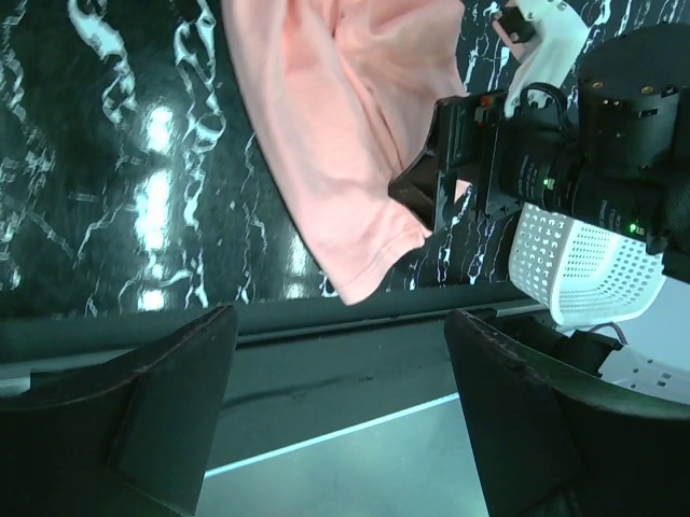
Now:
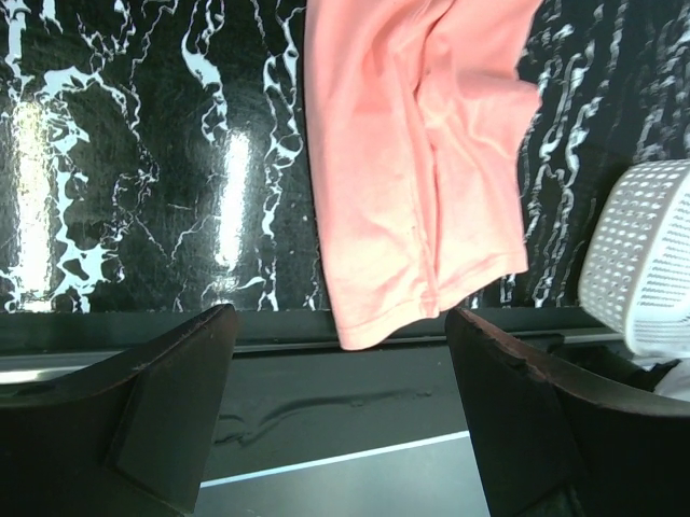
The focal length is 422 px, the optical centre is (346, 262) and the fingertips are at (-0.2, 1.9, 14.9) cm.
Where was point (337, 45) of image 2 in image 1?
[260, 11]
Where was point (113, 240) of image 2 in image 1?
[1, 240]
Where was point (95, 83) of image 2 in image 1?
out of view
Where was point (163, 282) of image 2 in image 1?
[70, 284]
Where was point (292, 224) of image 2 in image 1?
[218, 212]
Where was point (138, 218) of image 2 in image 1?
[31, 213]
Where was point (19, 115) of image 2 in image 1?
out of view
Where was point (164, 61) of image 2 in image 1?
[48, 25]
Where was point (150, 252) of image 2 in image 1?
[50, 251]
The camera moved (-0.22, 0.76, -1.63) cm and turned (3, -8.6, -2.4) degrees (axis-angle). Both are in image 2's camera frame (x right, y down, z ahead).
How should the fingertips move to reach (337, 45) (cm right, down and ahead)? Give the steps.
In image 1: (260, 11)
Lens distortion: small
With the camera's turn undone = (260, 11) rotated by (-3, 8.6, 2.4) degrees = (336, 42)
Disparity in y = 42 - 45 = -3 px, too small to triangulate
Depth by eye: about 30.5 cm
Right of the camera = (x - centre x) * depth / focal length = (337 - 346) * 30.5 / 422 = -0.7 cm
Down from the camera = (y - centre y) * depth / focal length = (45 - 262) * 30.5 / 422 = -15.7 cm
From the fingertips = (right, down, depth) - fingertips = (-0.7, -15.7, 30.5) - (-0.2, 1.9, 14.9) = (-0.5, -17.6, 15.6) cm
Between the fingers? no
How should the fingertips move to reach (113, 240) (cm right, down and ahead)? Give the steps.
In image 1: (1, 240)
Lens distortion: small, but the shift is too small to rely on once the turn is undone
Depth by eye: about 28.7 cm
Right of the camera: about -16.0 cm
Down from the camera: about -1.5 cm
From the fingertips = (right, down, depth) - fingertips = (-16.0, -1.5, 28.7) - (-0.2, 1.9, 14.9) = (-15.8, -3.4, 13.8) cm
Between the fingers? no
